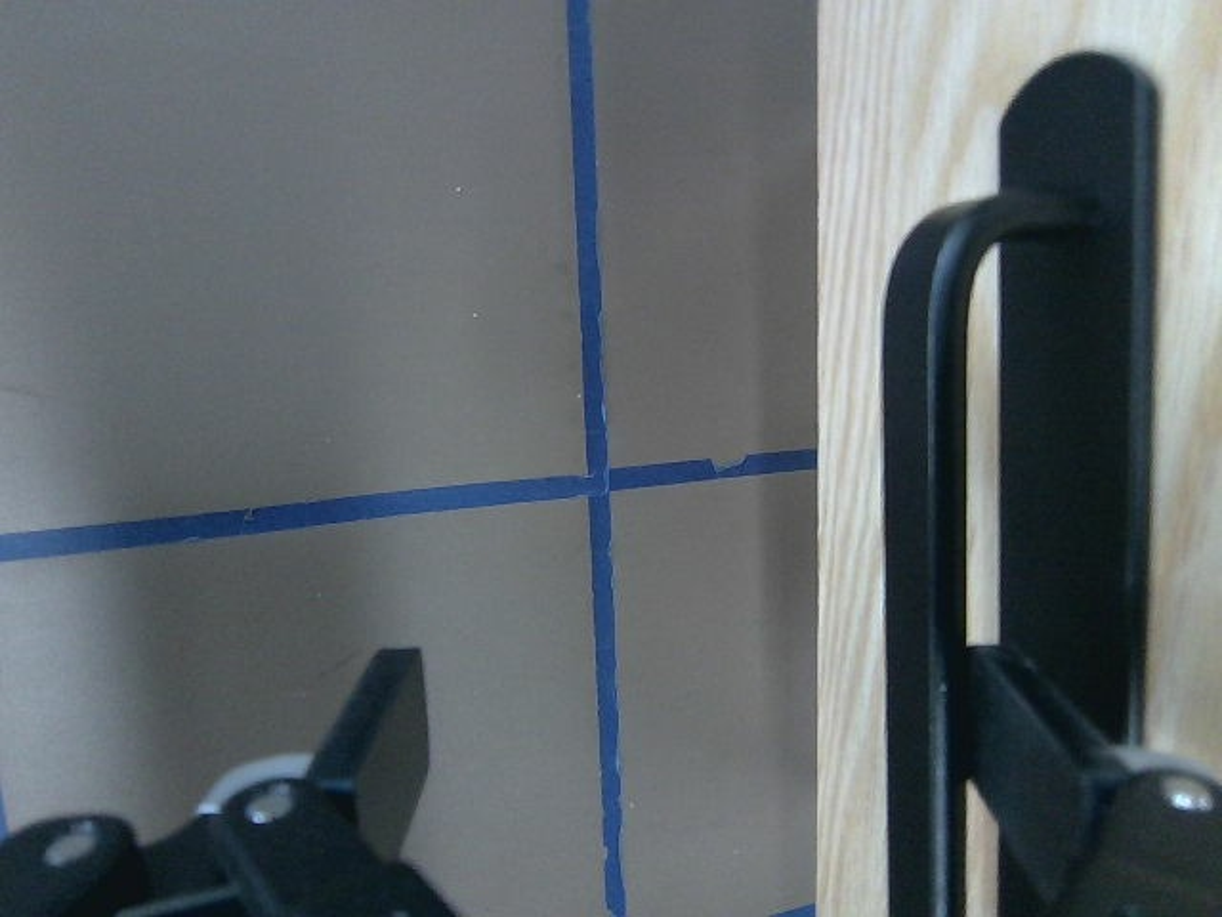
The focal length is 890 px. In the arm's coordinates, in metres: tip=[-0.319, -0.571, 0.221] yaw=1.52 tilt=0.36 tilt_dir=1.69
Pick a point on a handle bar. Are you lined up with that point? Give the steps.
Handle bar: at (925, 574)
Going straight down, the gripper lands at: (479, 477)
Error right in the picture ≈ 0.027 m
Error up in the picture ≈ 0.022 m (as if seen from straight overhead; perspective puts the point's pixel below the landing spot)
Picture right, in the arm's axes = (cos(yaw), sin(yaw)) = (cos(1.52), sin(1.52)) = (0.051, 0.999)
Picture up, in the arm's axes = (-sin(yaw), cos(yaw)) = (-0.999, 0.051)
Move = error right × picture right + error up × picture up = 0.027 × (0.051, 0.999) + 0.022 × (-0.999, 0.051) = (-0.021, 0.028) m
Goal = tip + move = (-0.319, -0.571) + (-0.021, 0.028) = (-0.340, -0.543) m
Length of the move = √((-0.021)² + 0.028²) = 0.035 m
Lined up (within 0.02 m)? 0.035 ≥ 0.02, so no
